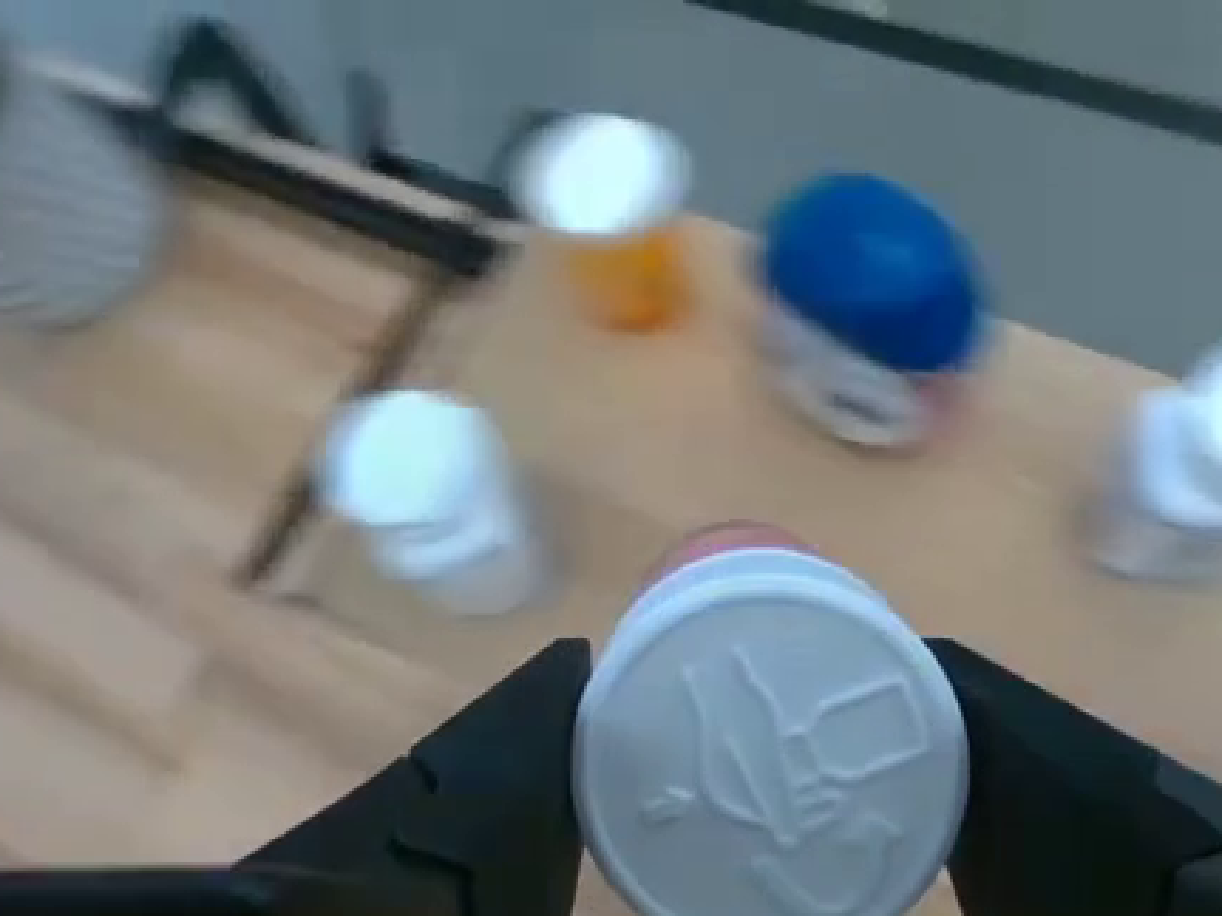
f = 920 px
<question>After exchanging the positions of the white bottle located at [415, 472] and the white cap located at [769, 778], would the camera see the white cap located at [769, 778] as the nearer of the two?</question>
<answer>no</answer>
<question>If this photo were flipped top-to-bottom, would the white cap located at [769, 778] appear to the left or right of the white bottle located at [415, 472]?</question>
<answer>right</answer>
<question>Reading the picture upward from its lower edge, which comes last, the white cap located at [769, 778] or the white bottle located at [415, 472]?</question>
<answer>the white bottle</answer>
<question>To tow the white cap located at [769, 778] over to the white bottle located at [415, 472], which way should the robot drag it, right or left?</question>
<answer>left</answer>
